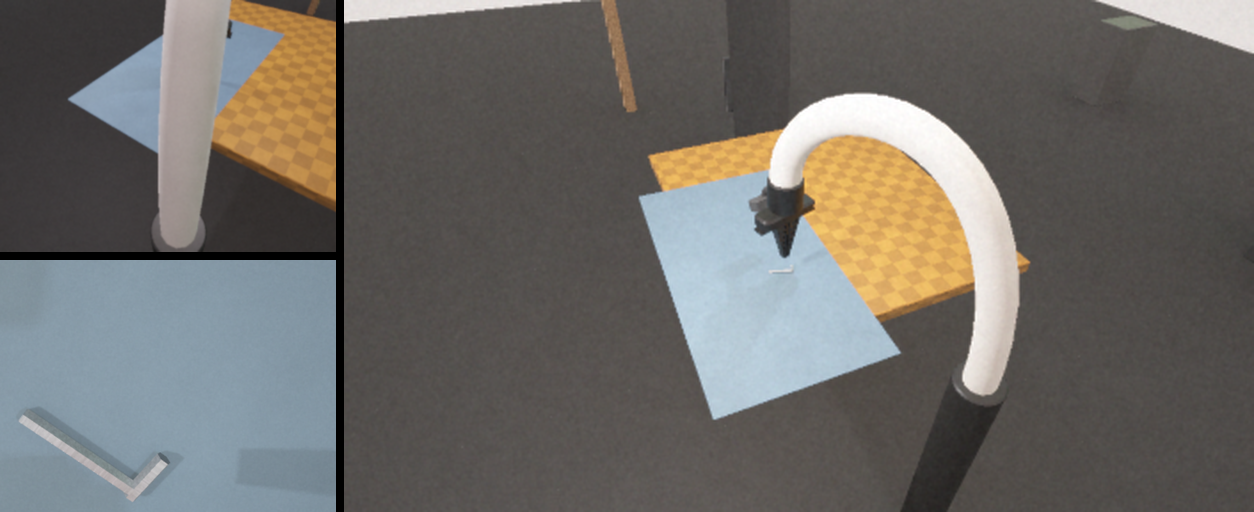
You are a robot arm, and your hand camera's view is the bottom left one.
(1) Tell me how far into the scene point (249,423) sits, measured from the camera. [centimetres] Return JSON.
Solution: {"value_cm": 13.1}
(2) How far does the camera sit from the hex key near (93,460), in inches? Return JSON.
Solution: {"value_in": 4.9}
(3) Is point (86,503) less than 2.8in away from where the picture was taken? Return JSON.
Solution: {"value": false}
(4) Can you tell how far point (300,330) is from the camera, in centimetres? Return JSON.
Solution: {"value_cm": 12.2}
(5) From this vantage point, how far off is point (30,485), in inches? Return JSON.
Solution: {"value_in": 5.2}
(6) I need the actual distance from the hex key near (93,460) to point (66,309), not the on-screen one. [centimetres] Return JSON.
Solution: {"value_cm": 5.1}
